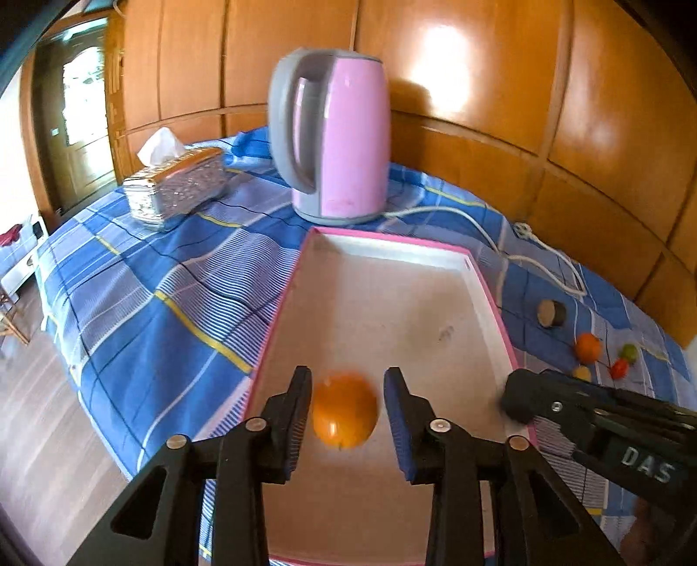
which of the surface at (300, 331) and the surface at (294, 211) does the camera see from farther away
The surface at (294, 211)

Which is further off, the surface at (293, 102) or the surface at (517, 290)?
The surface at (517, 290)

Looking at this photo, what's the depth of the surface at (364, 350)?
About 20.8 cm

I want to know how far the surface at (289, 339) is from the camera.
About 20.1 cm

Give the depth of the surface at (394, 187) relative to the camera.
About 46.7 cm

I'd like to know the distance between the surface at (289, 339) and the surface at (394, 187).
About 38.6 cm

